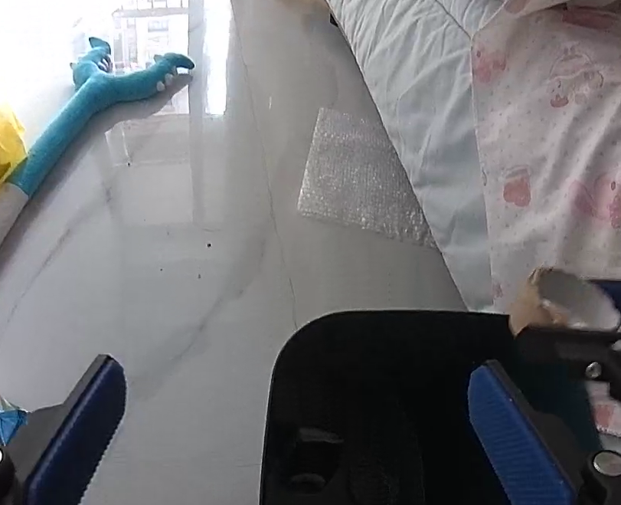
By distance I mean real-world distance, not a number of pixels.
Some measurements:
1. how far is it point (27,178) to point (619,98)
Approx. 753mm.
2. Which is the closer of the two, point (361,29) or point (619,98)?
Point (619,98).
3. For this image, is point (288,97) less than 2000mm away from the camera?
Yes.
